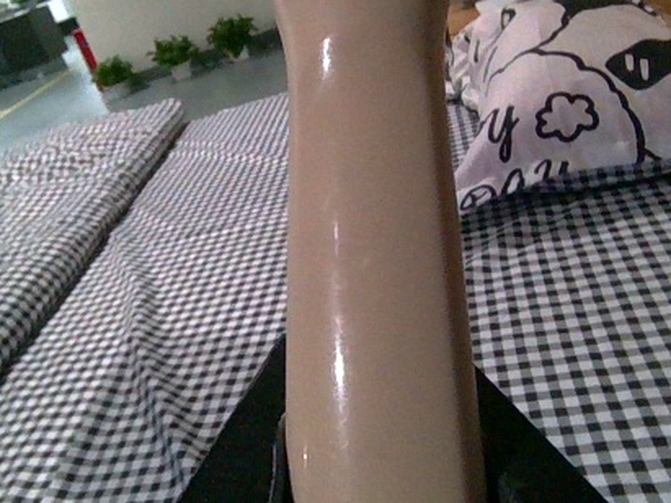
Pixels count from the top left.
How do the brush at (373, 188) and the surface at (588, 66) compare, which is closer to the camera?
The brush at (373, 188)
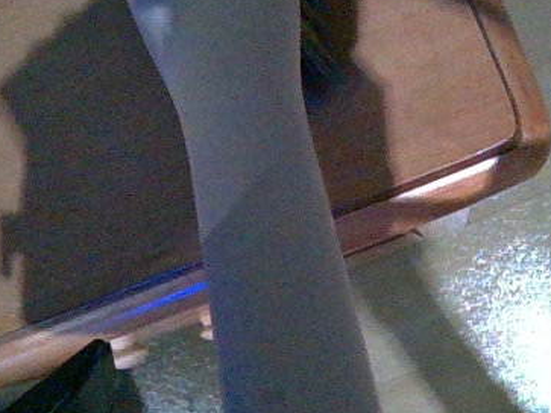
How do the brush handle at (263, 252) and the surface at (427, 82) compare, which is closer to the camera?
The brush handle at (263, 252)
